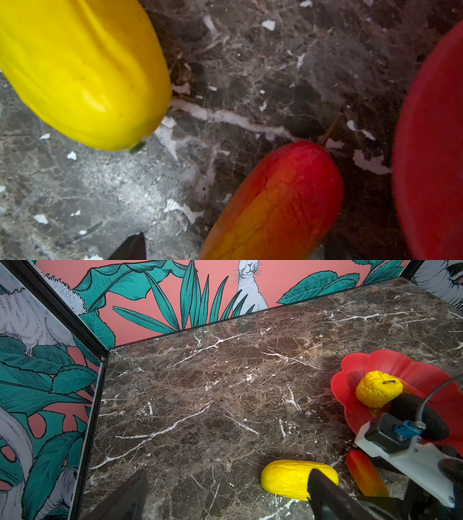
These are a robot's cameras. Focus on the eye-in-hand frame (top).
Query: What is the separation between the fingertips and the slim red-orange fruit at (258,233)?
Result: The separation between the fingertips and the slim red-orange fruit at (258,233) measures 0.5 inches.
